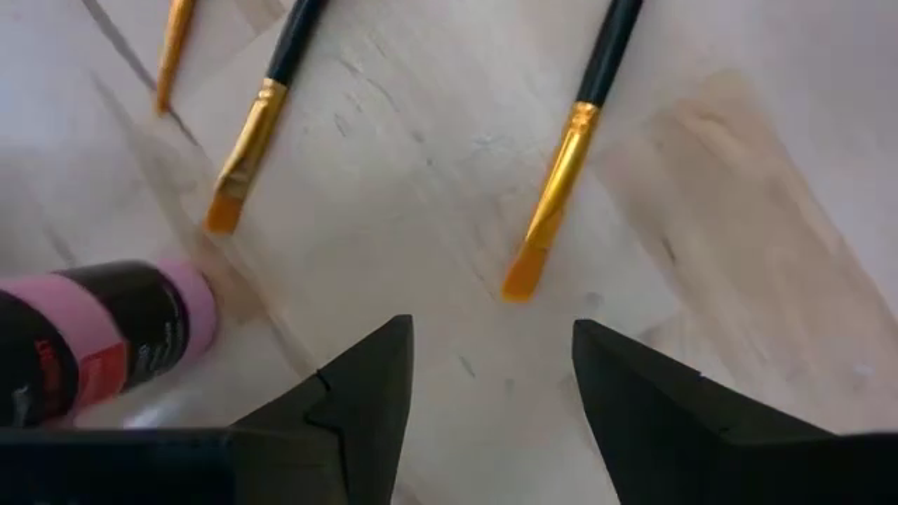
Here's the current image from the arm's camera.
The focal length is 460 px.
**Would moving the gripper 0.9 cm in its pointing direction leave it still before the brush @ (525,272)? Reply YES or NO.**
YES

